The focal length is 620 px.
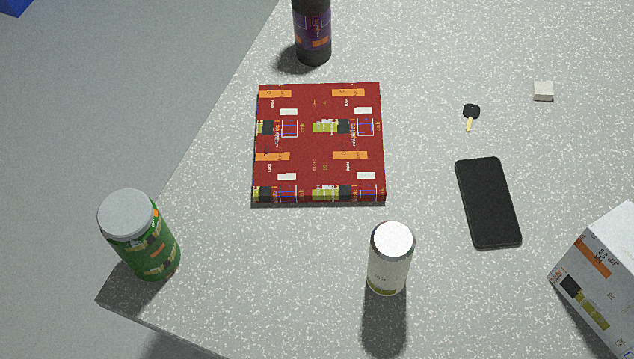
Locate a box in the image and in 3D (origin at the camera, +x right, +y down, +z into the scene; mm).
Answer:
(319, 143), at (4, -53, 926)

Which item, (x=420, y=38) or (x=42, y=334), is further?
(x=42, y=334)

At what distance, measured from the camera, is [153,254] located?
0.781 meters

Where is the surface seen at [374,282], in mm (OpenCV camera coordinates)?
(74, 132, 798)

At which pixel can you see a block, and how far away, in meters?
(542, 90), 0.967 meters

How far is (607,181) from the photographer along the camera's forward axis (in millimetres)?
903

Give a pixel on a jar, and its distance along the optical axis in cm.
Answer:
(138,234), 73.0 cm

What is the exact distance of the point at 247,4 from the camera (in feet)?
6.483

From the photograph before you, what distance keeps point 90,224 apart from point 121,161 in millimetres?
196

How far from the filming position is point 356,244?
868 mm

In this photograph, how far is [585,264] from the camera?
0.738 metres

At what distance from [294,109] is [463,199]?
288 mm

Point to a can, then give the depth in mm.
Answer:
[389,257], 715 mm

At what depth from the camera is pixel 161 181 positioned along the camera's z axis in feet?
5.475

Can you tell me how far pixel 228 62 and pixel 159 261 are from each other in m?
1.155

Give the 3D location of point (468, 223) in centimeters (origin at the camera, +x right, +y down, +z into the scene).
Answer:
(21.3, 6.2, 87.3)

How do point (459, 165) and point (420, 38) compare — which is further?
point (420, 38)

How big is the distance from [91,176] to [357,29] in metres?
0.955

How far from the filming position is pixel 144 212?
73.5 centimetres

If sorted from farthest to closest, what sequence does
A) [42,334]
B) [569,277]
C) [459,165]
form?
1. [42,334]
2. [459,165]
3. [569,277]

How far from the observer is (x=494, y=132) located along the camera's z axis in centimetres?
95.1
